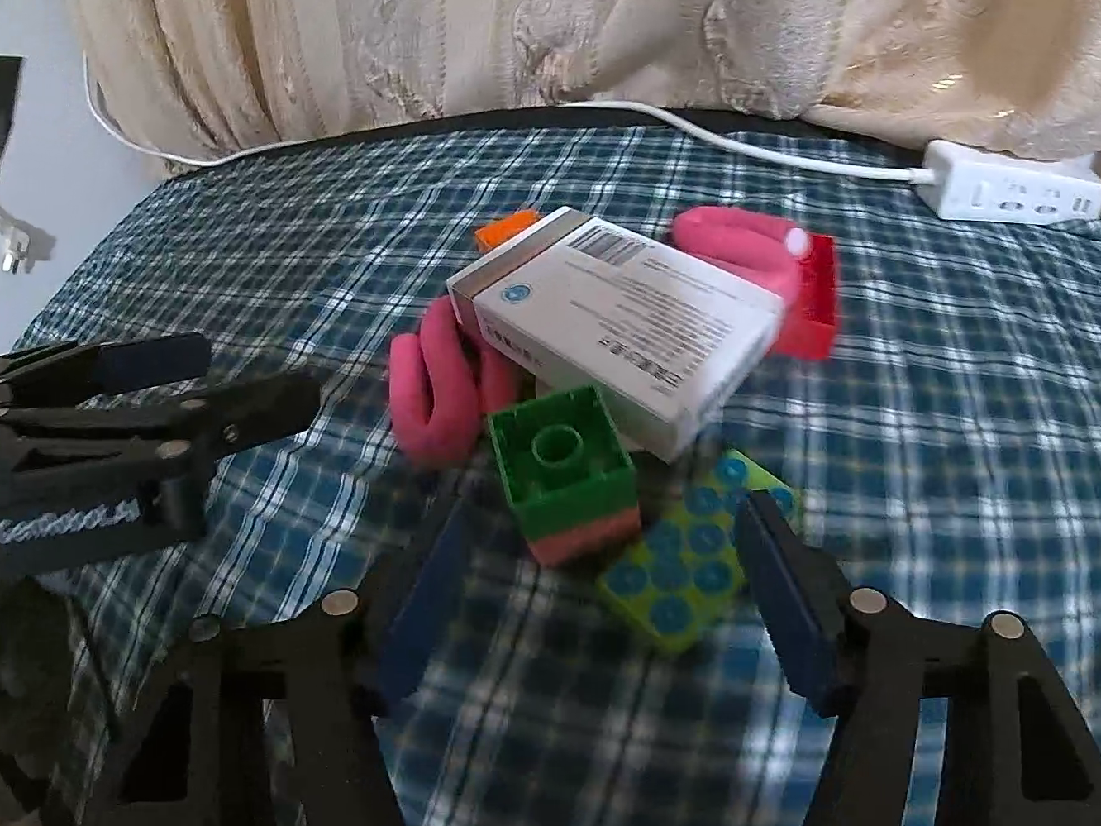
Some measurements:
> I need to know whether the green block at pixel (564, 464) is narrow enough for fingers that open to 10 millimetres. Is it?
No.
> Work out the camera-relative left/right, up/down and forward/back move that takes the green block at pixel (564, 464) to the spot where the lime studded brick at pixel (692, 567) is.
Right: 33 millimetres / down: 30 millimetres / forward: 5 millimetres.
